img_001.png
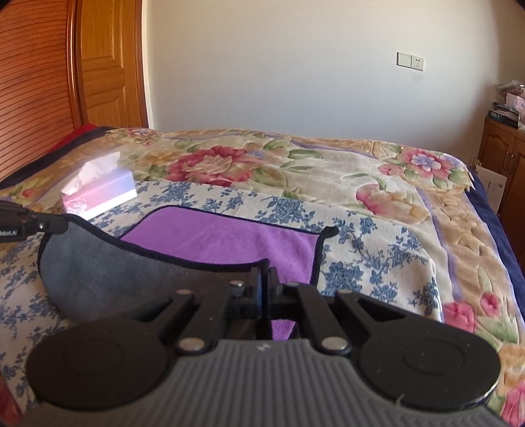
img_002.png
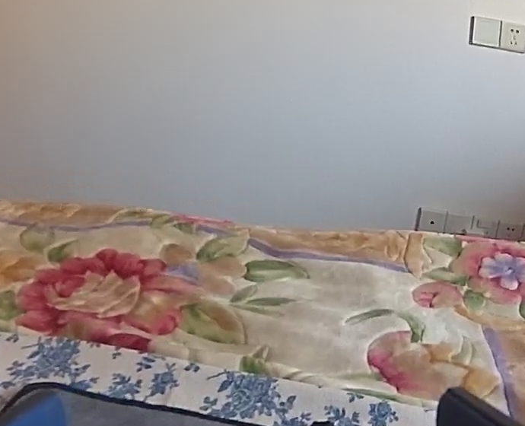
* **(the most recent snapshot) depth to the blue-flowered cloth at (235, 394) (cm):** 54.2
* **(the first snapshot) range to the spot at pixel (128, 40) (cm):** 126.2
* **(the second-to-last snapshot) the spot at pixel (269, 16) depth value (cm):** 112.3
